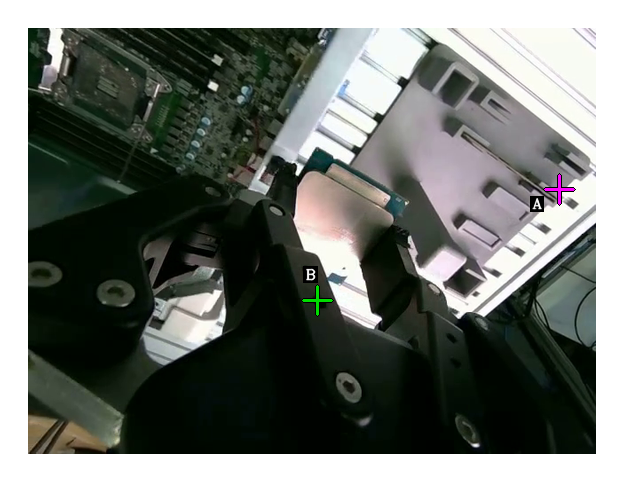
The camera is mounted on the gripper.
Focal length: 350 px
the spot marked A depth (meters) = 0.390
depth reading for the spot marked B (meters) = 0.080
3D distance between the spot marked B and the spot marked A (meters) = 0.421
